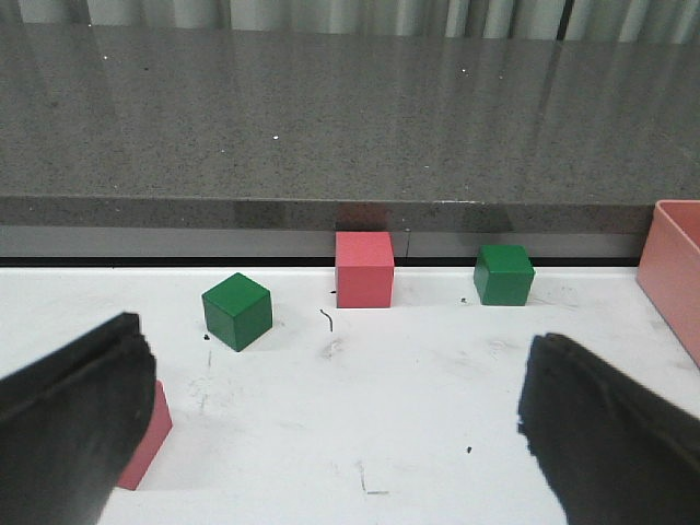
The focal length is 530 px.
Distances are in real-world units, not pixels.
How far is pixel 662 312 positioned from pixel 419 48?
66.6 centimetres

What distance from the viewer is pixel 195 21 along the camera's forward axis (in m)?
1.09

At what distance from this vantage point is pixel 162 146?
0.67 m

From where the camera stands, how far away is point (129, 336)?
90 mm

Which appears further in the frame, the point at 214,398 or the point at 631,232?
the point at 631,232

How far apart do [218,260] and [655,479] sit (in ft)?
1.96

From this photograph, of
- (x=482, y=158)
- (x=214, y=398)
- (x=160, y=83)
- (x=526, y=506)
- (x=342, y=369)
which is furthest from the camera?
(x=160, y=83)

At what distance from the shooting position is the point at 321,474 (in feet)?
1.40

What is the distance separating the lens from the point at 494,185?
62.0 centimetres

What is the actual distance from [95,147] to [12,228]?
133 millimetres

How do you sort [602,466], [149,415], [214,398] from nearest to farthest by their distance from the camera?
1. [602,466]
2. [149,415]
3. [214,398]

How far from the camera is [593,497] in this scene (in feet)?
0.27

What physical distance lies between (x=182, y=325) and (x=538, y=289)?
1.294 ft

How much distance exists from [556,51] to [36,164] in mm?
916

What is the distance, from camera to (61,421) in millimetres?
75

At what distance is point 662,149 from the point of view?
0.71 m

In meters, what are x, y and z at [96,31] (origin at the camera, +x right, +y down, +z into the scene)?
(-0.488, -0.397, 1.040)

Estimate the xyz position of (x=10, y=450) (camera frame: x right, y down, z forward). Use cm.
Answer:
(-4.1, 2.6, 6.5)

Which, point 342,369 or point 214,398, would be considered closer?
point 214,398

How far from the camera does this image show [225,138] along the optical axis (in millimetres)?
693

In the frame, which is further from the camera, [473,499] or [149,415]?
[473,499]

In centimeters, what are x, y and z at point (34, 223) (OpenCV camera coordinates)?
(-34.4, -1.6, 58.8)

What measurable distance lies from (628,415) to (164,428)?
43.3 centimetres
